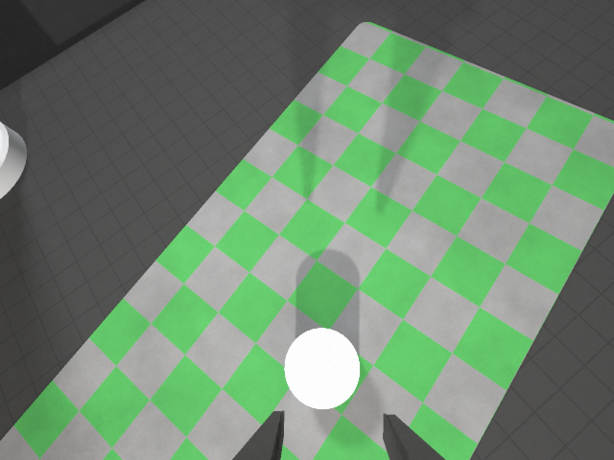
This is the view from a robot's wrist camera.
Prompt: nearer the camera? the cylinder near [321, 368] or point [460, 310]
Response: That would be the cylinder near [321, 368].

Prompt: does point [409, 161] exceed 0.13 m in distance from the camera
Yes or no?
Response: Yes

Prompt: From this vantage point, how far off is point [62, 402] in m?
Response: Depth: 0.240 m.

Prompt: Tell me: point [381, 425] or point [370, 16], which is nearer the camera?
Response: Point [381, 425], I think.

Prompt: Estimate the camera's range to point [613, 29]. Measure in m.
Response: Somewhere near 0.292 m.

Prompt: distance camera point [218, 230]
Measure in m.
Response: Around 0.271 m.

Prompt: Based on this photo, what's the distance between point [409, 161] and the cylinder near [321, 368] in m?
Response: It comes to 0.167 m.

